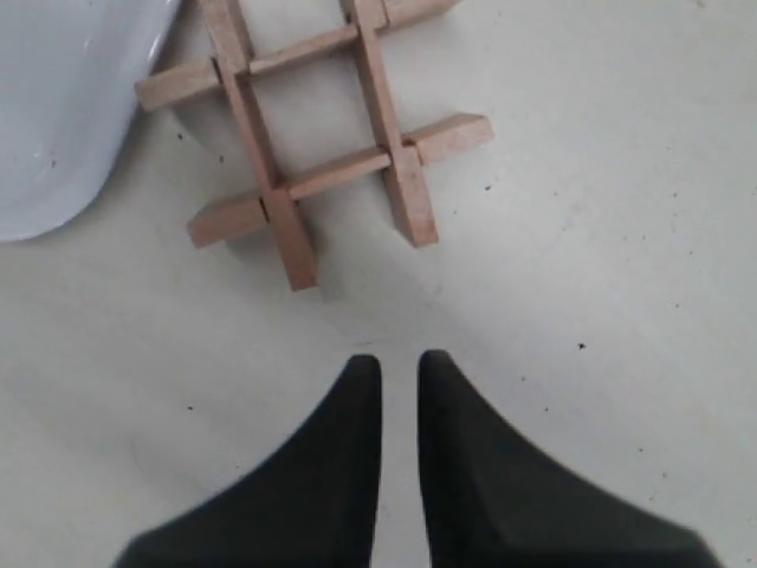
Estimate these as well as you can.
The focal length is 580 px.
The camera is 16.2 centimetres above the table.
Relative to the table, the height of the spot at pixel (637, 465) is 0.0 centimetres.
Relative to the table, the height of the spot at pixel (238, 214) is 2.4 centimetres.
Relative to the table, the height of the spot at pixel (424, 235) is 2.4 centimetres.
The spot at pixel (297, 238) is 2.4 centimetres above the table.
